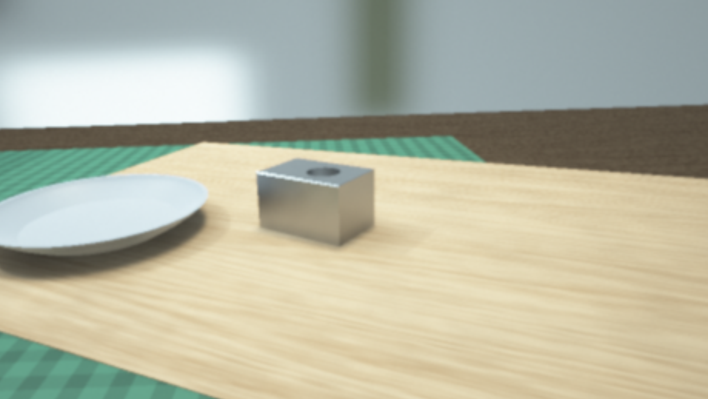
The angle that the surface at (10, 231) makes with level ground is 30°.
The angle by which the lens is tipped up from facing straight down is 71°.
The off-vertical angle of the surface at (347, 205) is 0°.
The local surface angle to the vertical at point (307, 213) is 0°.
